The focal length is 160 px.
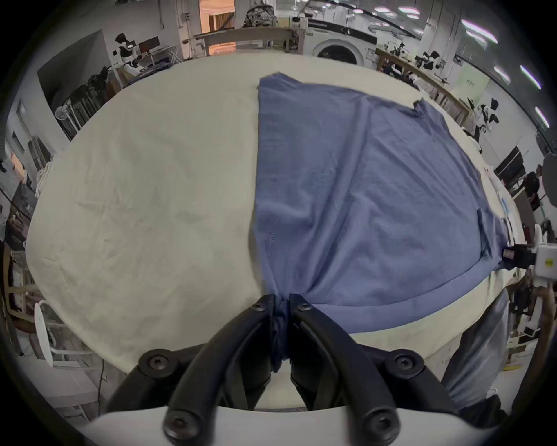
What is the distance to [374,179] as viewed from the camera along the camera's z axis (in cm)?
20.5

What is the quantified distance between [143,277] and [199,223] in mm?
102

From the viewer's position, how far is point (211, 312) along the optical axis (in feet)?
0.508

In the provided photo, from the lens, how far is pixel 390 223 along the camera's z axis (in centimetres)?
16.4

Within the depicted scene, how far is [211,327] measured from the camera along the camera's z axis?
0.494 feet

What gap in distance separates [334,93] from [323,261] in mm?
384

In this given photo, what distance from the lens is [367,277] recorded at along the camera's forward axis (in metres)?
0.146

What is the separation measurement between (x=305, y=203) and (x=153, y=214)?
18.4cm

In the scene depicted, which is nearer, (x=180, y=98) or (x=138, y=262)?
(x=138, y=262)

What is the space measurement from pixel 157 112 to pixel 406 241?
490 mm

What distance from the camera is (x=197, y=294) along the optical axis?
158 mm

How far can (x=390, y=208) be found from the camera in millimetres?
168

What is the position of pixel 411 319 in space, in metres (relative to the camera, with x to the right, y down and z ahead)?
(0.158, 0.114, 0.133)

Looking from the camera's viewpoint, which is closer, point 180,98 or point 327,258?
point 327,258

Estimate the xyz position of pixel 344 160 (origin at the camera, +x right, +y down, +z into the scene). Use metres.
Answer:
(0.092, -0.087, 0.209)

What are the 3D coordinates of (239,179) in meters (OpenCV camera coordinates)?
(-0.047, -0.053, 0.189)

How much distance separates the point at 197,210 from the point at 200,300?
0.335 ft

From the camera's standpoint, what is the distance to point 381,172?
0.692 ft

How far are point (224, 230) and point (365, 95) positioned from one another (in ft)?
1.445

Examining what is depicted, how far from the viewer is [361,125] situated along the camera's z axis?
0.812ft

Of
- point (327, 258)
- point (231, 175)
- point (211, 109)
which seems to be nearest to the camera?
point (327, 258)

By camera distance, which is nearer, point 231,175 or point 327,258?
point 327,258

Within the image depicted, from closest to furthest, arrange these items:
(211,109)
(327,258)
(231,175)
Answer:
(327,258), (231,175), (211,109)
